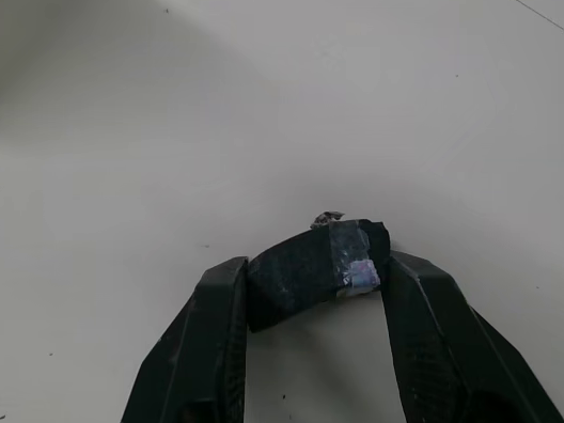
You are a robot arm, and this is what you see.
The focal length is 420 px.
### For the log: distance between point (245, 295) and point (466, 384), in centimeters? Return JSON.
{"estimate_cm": 4.6}

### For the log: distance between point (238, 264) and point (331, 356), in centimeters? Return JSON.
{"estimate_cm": 3.1}

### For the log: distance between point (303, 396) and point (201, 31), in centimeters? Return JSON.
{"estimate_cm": 11.0}

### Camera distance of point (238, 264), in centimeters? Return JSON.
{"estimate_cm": 9.2}

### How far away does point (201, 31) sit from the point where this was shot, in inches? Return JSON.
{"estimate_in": 5.2}

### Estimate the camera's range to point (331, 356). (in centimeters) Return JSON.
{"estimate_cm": 9.8}

